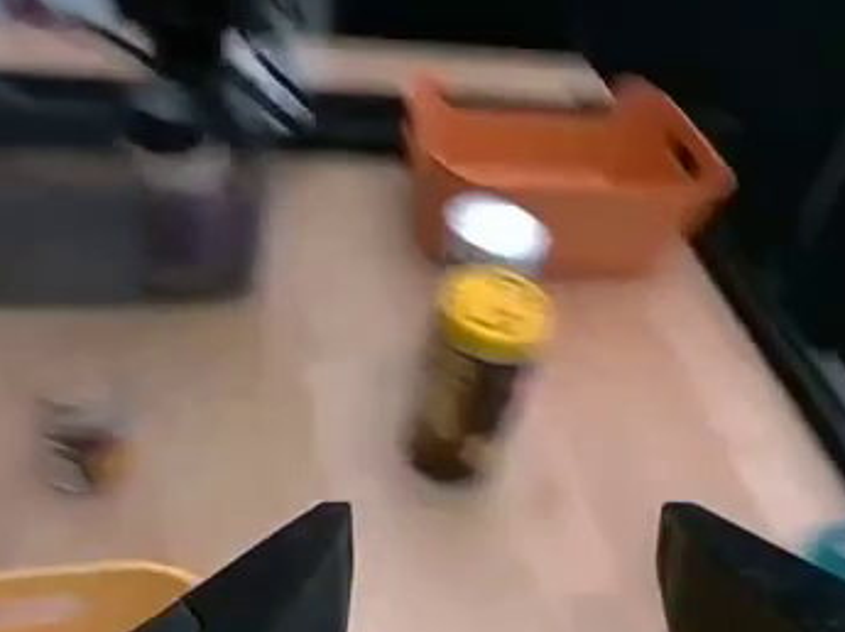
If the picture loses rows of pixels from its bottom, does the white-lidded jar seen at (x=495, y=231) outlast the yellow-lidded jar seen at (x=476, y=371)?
yes
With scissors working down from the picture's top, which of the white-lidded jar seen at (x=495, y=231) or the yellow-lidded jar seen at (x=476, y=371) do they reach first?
the white-lidded jar
